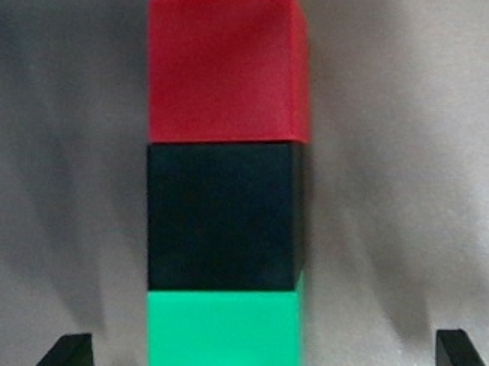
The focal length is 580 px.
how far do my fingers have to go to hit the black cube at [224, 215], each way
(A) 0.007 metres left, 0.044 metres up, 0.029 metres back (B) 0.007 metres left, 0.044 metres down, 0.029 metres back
A
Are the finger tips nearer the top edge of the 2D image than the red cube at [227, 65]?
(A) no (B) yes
A
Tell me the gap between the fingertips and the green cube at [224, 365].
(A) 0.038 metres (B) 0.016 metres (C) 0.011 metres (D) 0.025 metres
A
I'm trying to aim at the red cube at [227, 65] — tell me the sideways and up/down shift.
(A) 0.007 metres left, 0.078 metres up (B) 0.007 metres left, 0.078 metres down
A
